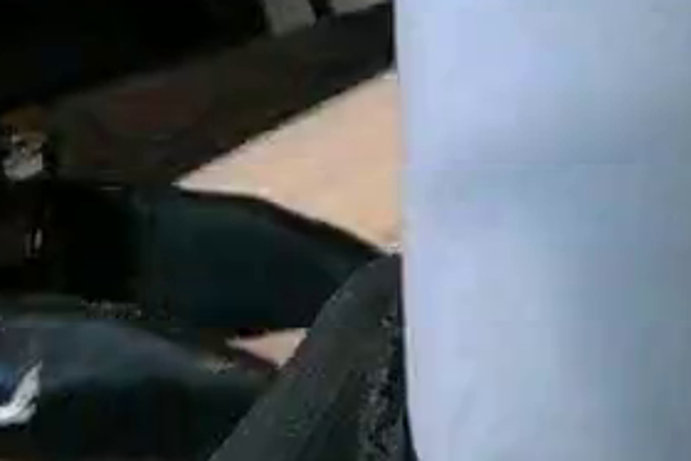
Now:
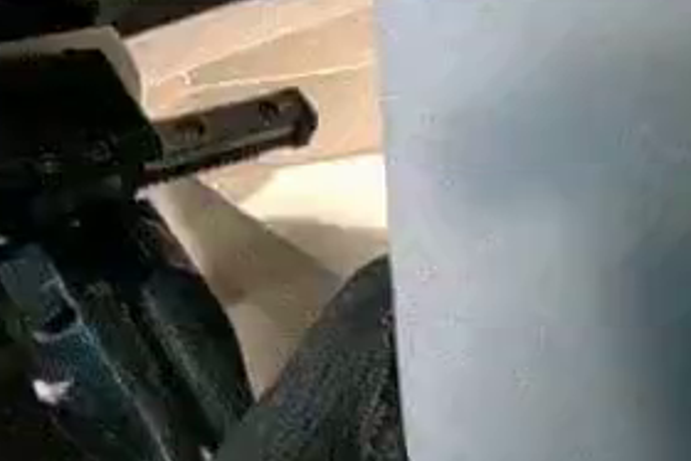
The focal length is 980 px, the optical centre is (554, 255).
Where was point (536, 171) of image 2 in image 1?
moved
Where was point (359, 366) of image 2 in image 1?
on the gripper
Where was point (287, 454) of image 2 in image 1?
on the gripper
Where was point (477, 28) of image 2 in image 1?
moved
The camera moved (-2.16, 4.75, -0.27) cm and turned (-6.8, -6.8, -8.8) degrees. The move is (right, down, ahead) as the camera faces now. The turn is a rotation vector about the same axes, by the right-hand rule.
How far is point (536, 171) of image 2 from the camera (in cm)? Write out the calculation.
Same point in image 1: it moved, so can't triangulate
Estimated depth ≈ 5.2 cm
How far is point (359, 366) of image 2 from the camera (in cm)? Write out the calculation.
Same point in image 1: it moves with the camera, so can't triangulate
Estimated depth ≈ 7.7 cm
